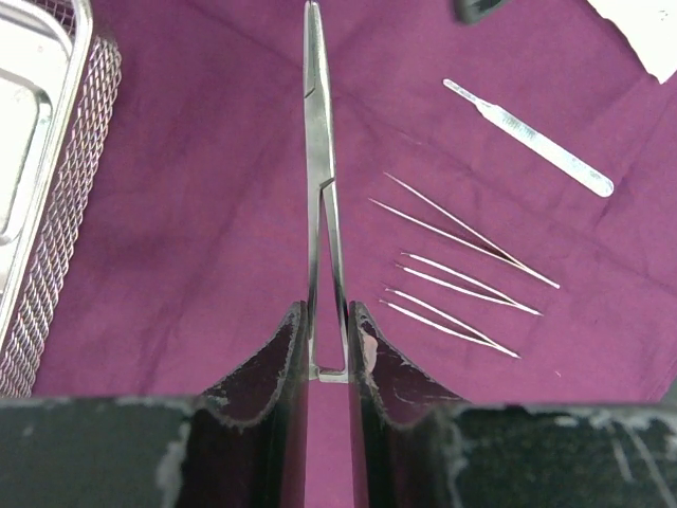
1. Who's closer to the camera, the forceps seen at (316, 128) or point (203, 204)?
The forceps seen at (316, 128)
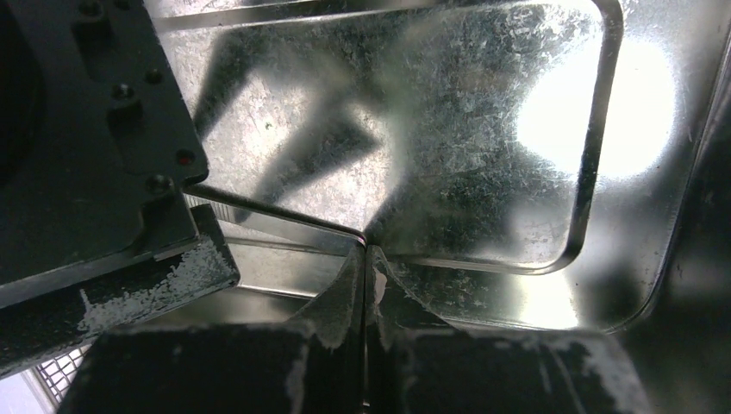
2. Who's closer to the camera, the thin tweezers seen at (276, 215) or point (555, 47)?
Point (555, 47)
